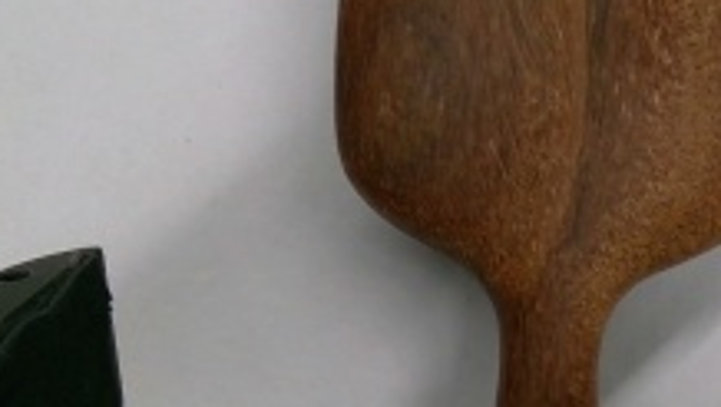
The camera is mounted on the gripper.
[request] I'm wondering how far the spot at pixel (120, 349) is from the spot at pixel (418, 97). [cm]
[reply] Somewhere around 8.4 centimeters.
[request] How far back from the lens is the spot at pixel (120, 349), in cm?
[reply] That's 15.6 centimeters.
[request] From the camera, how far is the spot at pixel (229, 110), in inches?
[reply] About 6.7 inches from the camera.
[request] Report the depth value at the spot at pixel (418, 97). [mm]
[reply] 127 millimeters from the camera.
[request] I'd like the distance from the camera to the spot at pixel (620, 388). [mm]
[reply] The depth is 142 millimeters.
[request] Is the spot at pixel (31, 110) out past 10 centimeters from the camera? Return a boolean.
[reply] True
